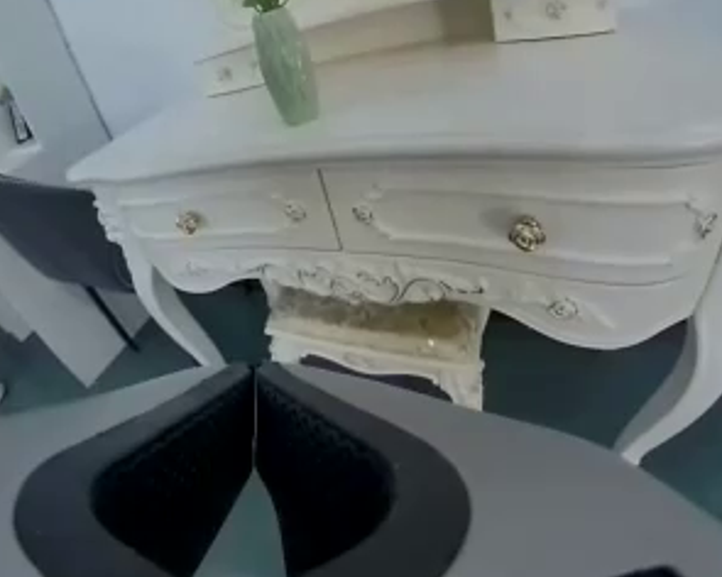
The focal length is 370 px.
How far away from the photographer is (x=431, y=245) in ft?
1.331

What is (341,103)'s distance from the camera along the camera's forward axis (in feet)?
1.348

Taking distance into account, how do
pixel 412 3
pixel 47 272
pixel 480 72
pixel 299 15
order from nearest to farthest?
pixel 480 72 < pixel 412 3 < pixel 299 15 < pixel 47 272

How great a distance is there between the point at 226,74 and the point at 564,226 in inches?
23.98

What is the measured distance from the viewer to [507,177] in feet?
1.019

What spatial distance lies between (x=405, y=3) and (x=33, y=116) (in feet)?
3.530

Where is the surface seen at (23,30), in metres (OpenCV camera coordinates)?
(-0.969, -0.700, 0.604)

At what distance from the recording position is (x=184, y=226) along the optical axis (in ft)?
1.528

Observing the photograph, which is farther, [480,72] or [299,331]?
[299,331]

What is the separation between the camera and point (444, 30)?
0.519 metres

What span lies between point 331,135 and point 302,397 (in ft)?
1.022

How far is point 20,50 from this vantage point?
620mm

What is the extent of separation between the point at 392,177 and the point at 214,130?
0.283m

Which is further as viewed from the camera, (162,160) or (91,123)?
(91,123)

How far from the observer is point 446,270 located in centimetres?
42.5

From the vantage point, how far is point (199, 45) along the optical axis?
2.187ft

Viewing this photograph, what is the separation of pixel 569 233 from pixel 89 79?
1293 mm

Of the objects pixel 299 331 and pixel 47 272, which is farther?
pixel 47 272

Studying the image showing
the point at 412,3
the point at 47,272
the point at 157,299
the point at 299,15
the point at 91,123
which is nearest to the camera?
the point at 412,3

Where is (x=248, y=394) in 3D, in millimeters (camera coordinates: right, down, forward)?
(-31, 31, 105)

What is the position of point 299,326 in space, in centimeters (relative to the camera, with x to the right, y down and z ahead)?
(-10.5, 6.8, 66.4)

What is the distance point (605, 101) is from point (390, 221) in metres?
0.238

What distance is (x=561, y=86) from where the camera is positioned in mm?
324
